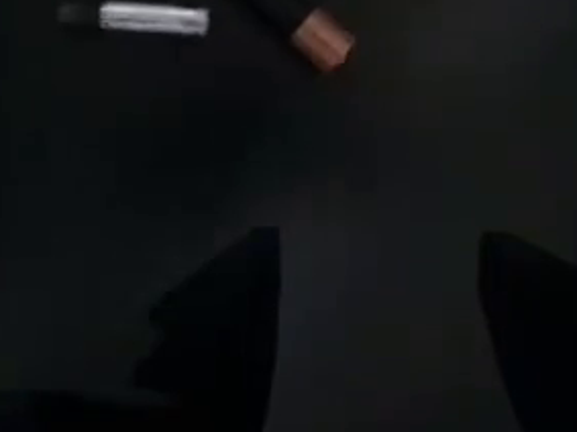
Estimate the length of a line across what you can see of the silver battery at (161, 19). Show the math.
True size ≈ 3.2 cm
Edge pixels: (100, 14), (208, 23)
Size in the image = √((208 - 100)² + (23 - 14)²) = 108 px
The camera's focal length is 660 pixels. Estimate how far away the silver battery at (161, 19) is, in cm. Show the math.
Distance = focal length · true size / size in the image = 660 · 3.2 / 108 = 19.6 cm
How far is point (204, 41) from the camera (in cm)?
21.0
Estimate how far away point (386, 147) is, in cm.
21.9
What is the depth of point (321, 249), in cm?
22.0
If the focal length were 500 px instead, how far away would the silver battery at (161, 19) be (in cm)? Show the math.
Distance = focal length · true size / size in the image = 500 · 3.2 / 108 = 14.8 cm
